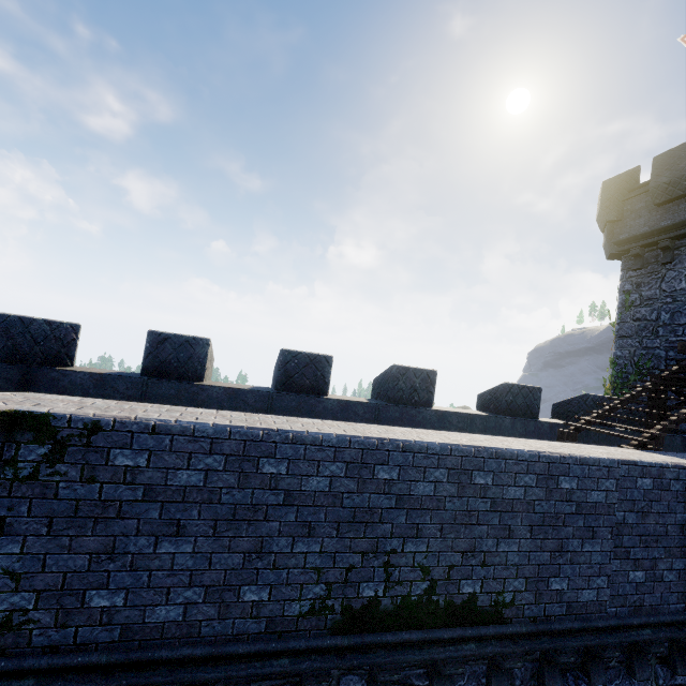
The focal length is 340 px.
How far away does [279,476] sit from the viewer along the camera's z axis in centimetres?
419

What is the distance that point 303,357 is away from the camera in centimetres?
861

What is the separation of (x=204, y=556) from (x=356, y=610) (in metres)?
2.06

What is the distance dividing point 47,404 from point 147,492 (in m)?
1.50

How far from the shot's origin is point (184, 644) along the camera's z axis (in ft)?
12.8

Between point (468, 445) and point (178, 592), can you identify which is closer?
point (178, 592)

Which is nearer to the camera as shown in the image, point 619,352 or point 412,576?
point 412,576

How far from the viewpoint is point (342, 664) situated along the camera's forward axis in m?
4.41

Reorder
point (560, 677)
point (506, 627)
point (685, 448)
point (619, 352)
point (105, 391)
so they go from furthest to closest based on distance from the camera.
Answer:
point (619, 352)
point (685, 448)
point (105, 391)
point (560, 677)
point (506, 627)

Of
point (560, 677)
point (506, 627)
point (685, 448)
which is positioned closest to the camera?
point (506, 627)

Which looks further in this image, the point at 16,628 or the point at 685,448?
the point at 685,448

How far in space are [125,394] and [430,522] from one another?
6548 millimetres

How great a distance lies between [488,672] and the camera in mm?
5367

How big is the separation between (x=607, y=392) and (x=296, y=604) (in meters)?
15.3

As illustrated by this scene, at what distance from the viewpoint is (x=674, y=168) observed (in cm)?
1209

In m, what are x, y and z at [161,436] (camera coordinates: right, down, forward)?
(-2.05, 1.06, 3.88)

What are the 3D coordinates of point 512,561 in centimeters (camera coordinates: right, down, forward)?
(247, 317, 499)

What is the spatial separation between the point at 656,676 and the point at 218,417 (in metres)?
9.19

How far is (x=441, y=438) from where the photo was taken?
5.07 meters

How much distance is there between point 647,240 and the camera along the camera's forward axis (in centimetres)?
1317

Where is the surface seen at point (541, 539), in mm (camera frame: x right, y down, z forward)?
(2971, 2939, 5125)

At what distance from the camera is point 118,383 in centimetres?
730

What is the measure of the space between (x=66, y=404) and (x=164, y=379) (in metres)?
3.63
